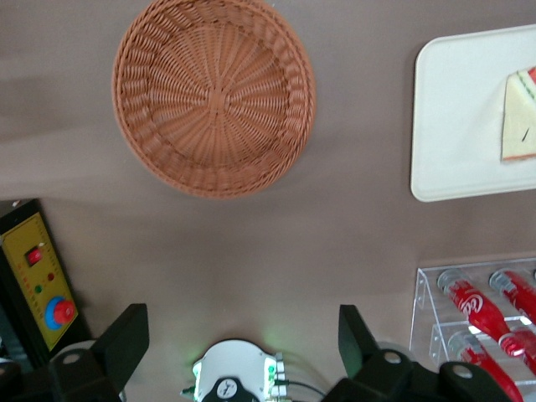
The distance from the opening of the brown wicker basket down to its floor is 5 centimeters.
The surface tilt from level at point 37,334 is 72 degrees.
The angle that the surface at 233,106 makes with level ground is 2 degrees.
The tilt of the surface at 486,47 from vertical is 90 degrees.
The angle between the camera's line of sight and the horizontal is 68 degrees.
